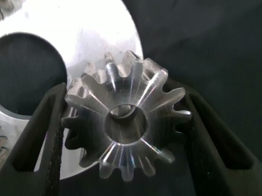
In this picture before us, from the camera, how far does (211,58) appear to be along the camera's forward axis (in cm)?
15.7

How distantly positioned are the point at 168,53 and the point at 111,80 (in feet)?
0.223

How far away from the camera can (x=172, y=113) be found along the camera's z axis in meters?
0.099

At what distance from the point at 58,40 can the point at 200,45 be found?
0.080 meters

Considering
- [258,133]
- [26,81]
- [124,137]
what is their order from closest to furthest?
1. [124,137]
2. [26,81]
3. [258,133]

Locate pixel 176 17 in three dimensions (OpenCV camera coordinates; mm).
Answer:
(24, -44, 149)

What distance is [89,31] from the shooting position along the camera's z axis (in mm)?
137

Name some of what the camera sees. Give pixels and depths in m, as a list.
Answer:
- silver gear (126,119): 0.108 m
- round silver plate (92,24): 0.137 m

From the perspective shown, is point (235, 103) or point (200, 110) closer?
point (200, 110)

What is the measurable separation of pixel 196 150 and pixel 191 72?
71 mm

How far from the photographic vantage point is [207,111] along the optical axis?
0.103 meters

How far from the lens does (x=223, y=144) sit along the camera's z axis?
9.2cm

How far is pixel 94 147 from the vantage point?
0.319 ft

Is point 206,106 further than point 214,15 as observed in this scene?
No

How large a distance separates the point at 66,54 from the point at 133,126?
61 millimetres

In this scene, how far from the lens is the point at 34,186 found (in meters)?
0.068

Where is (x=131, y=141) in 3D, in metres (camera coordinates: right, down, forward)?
(0.000, 0.016, 0.099)

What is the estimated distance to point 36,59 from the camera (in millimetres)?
145
